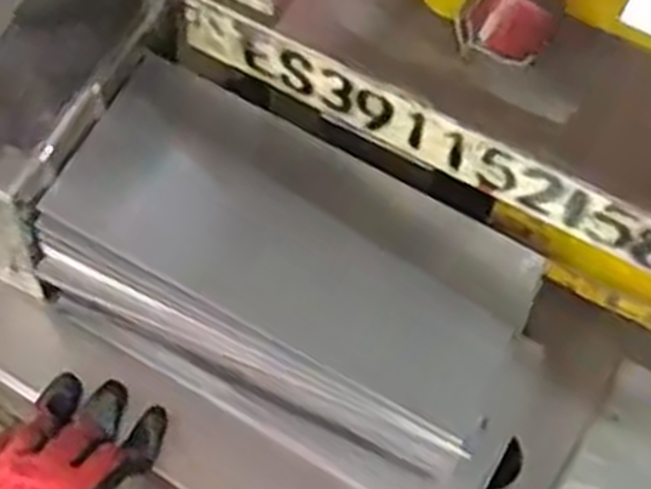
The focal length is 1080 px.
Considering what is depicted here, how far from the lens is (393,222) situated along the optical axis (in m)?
0.619

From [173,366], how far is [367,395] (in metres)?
0.118

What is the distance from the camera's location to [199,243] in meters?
0.609

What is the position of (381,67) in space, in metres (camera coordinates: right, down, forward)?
(0.031, -0.097, 0.599)

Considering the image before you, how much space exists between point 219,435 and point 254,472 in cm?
3.0

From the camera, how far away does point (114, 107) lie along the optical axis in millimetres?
618

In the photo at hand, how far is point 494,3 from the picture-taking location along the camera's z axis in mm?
587

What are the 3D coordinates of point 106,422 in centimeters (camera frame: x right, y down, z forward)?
(-12.5, 10.2, 61.5)

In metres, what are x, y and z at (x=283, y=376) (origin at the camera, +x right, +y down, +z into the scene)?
(-0.024, 0.074, 0.613)

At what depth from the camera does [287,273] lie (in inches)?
24.14

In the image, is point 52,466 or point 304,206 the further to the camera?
point 304,206

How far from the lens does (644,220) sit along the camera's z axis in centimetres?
57.2

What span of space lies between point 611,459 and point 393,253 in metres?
0.171

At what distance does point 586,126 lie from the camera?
591 millimetres

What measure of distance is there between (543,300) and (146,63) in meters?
0.281

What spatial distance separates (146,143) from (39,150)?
64mm

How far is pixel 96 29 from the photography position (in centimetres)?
61.2

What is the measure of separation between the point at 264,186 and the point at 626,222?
0.196m

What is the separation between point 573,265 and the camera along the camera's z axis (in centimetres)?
64.7
